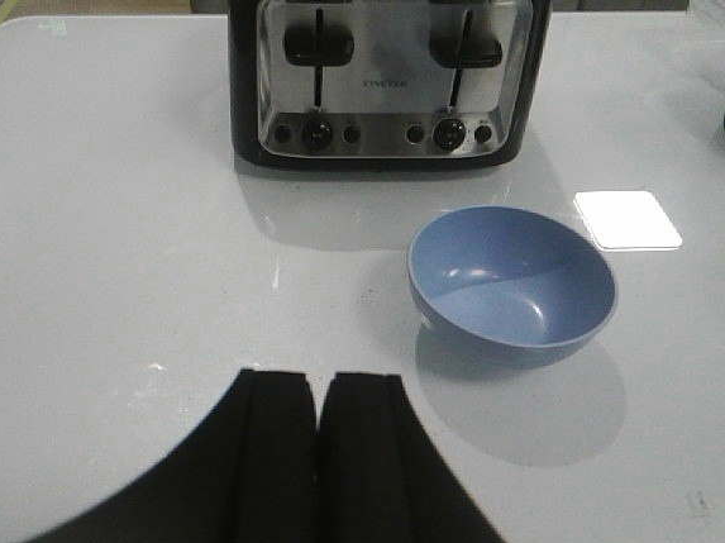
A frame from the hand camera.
Side to side, the width of the blue bowl at pixel <510, 285> is about 13.2 cm.
